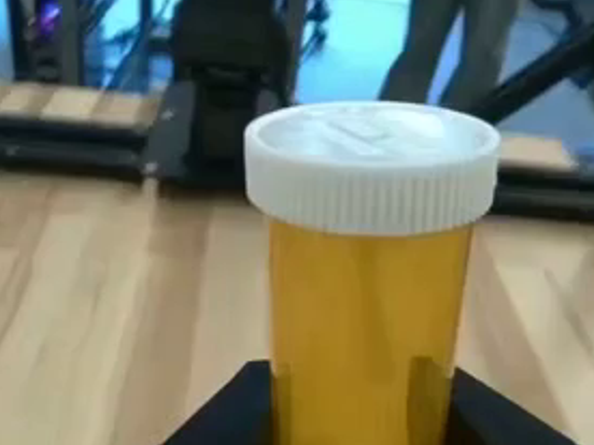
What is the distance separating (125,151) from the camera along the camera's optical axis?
599 mm

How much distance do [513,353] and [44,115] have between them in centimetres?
48.1

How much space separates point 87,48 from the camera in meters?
2.005

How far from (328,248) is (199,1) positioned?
47.2 centimetres

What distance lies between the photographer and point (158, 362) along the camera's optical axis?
404mm

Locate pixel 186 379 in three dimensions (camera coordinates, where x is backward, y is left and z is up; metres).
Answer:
(-0.395, 0.064, -0.091)

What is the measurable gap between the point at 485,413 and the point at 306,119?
0.136 feet

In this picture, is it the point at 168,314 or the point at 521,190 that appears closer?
the point at 168,314

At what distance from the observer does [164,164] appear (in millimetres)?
571

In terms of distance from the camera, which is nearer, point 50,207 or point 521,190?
point 50,207

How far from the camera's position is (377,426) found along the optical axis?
80 mm

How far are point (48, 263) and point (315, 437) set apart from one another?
1.402 ft

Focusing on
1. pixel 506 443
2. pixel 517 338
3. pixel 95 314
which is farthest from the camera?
pixel 517 338

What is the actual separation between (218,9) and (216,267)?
0.614 feet

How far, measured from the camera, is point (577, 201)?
2.064 ft

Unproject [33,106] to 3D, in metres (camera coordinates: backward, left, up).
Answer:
(-0.685, 0.259, 0.113)

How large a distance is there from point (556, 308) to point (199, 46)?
0.326 metres

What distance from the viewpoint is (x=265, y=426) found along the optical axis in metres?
0.082

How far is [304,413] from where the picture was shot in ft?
0.269

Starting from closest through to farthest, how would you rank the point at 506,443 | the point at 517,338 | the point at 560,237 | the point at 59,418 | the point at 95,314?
the point at 506,443
the point at 59,418
the point at 95,314
the point at 517,338
the point at 560,237

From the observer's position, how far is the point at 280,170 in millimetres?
73

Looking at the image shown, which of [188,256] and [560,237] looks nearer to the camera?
[188,256]

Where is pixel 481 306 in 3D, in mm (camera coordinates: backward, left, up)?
(-497, -131, -60)
